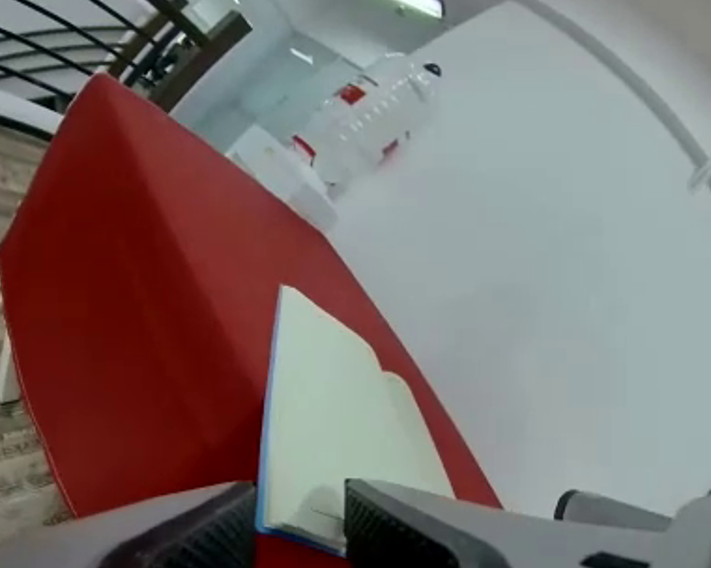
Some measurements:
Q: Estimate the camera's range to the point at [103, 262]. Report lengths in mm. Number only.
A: 153
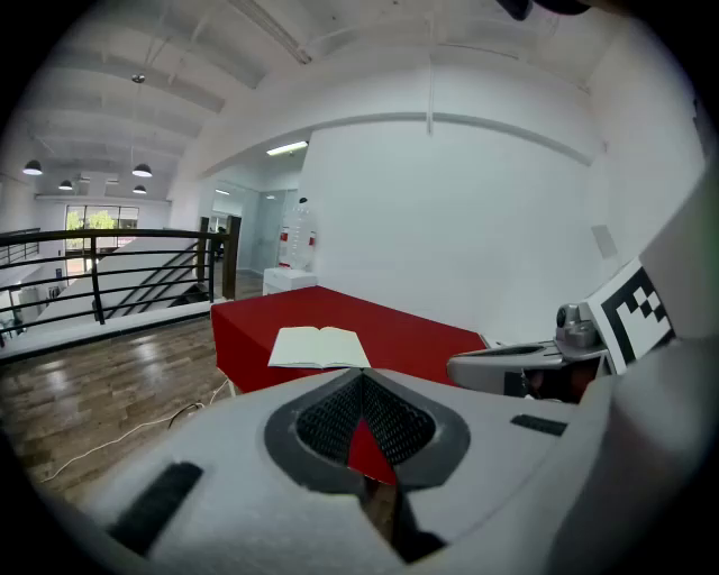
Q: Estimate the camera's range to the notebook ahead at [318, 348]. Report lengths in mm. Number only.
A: 520
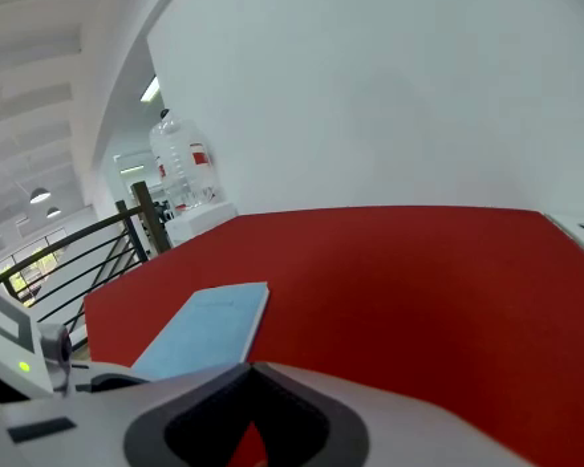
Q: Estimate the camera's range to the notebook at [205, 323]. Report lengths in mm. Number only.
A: 245
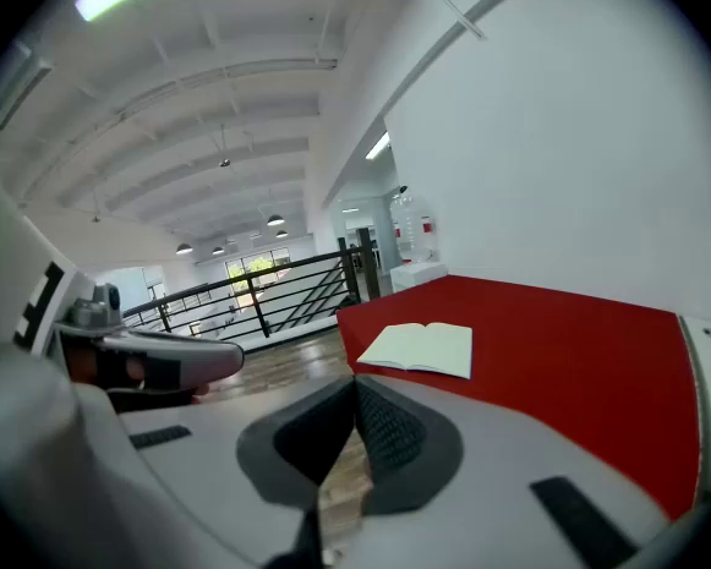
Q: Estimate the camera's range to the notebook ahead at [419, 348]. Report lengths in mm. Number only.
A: 487
